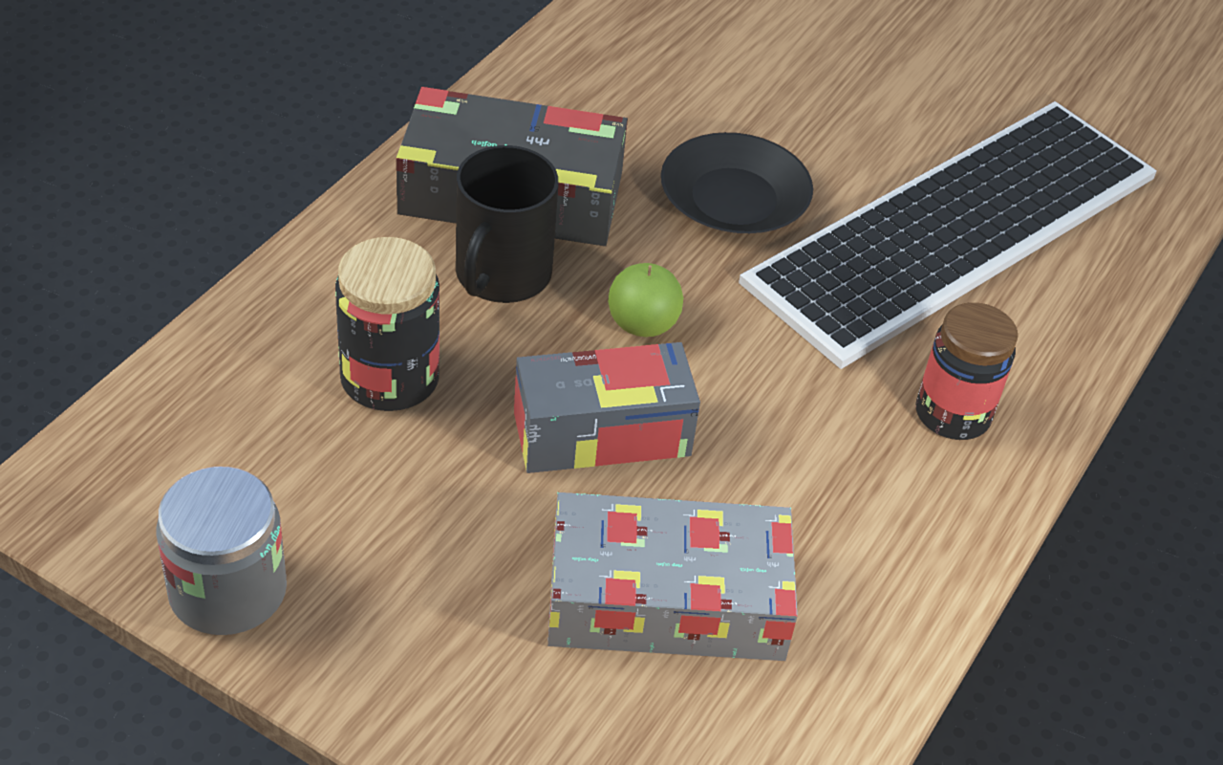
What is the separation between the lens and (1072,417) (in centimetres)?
149.5

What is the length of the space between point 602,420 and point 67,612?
937 millimetres

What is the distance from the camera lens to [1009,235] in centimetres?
162.3

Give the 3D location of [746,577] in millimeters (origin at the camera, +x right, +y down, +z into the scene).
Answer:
(98, 142, 1281)

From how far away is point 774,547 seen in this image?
1.301m

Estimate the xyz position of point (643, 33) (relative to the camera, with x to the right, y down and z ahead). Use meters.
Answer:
(0.033, -0.360, 1.818)

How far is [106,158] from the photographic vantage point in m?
2.574

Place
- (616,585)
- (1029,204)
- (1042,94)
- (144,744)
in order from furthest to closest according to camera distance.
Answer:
(144,744) > (1042,94) > (1029,204) > (616,585)

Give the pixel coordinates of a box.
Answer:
(536,128)

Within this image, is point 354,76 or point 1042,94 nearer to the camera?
point 1042,94

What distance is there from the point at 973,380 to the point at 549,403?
33.9 cm

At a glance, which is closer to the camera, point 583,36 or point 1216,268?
point 583,36

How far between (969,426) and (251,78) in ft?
5.302

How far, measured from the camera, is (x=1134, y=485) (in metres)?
2.293

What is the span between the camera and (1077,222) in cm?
165.7

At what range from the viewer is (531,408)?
4.477 feet

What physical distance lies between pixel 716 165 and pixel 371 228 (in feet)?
1.099

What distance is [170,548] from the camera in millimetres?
1225
